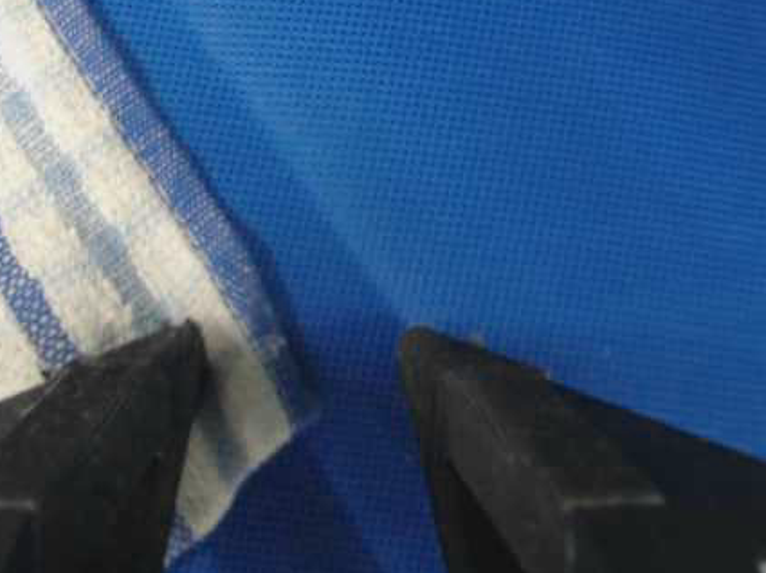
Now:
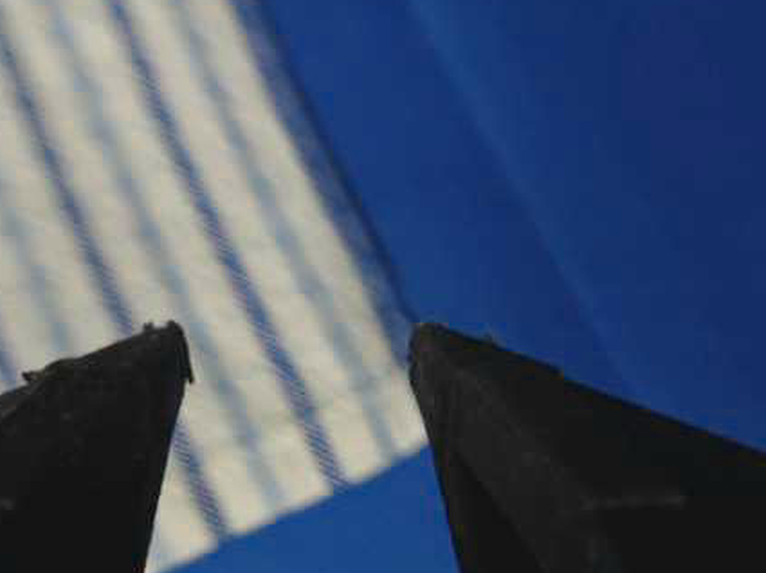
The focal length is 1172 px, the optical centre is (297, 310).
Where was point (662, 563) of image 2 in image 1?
on the gripper
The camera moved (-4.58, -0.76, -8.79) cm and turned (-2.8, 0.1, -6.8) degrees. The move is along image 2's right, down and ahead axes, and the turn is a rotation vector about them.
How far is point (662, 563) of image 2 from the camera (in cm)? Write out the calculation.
Match in image 1: it moves with the camera, so can't triangulate
Depth by eye ≈ 7.7 cm
